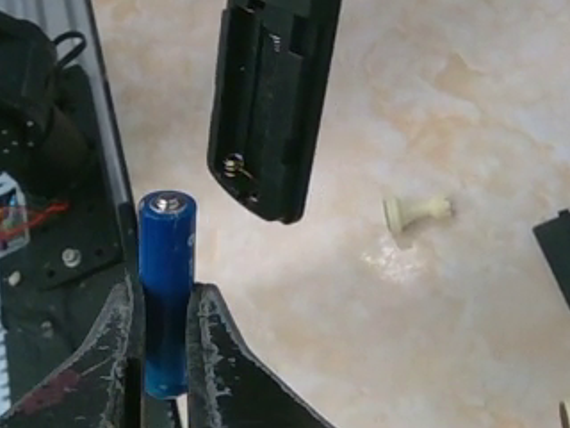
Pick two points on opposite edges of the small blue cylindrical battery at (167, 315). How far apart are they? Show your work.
Real size: about 3.9 cm
Edge pixels: (167, 191), (167, 398)
Size in the image = 398 - 191 = 207 px
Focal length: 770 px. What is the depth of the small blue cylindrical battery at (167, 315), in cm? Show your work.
Depth = focal length * real size / size in the image = 770 * 3.9 / 207 = 14.5 cm
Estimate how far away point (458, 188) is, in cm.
47.7
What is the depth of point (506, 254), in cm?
44.6
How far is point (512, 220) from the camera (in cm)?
45.4
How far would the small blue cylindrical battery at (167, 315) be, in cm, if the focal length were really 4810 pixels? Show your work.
Depth = focal length * real size / size in the image = 4810 * 3.9 / 207 = 90.6 cm
